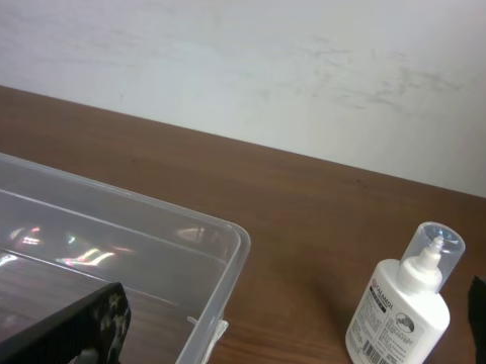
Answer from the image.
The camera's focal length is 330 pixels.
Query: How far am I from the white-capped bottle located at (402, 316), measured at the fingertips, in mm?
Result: 157 mm
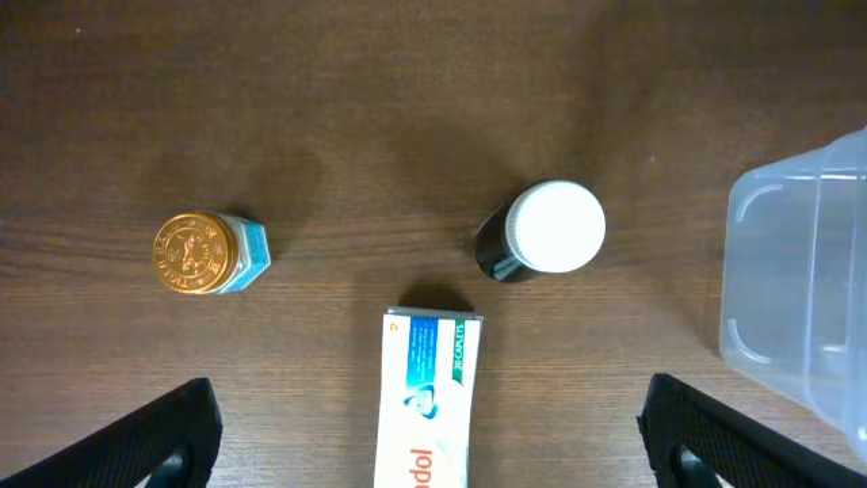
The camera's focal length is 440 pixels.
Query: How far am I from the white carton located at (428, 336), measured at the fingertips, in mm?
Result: 127 mm
